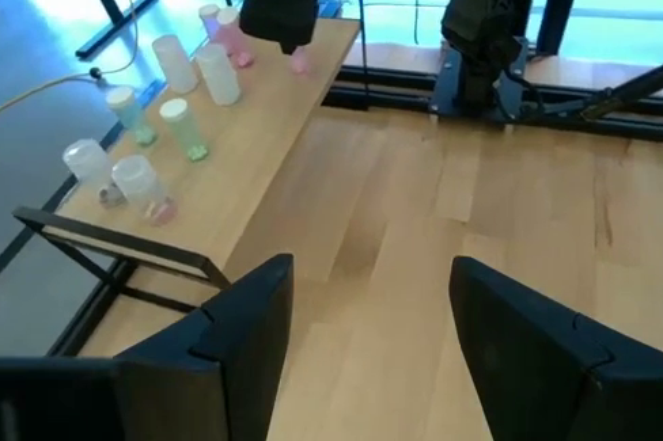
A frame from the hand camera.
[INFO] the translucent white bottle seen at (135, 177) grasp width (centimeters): 3.2
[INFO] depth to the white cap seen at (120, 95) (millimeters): 434
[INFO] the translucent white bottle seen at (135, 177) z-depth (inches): 14.4
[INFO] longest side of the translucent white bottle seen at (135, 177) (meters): 0.066
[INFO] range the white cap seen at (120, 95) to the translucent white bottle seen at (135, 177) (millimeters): 120
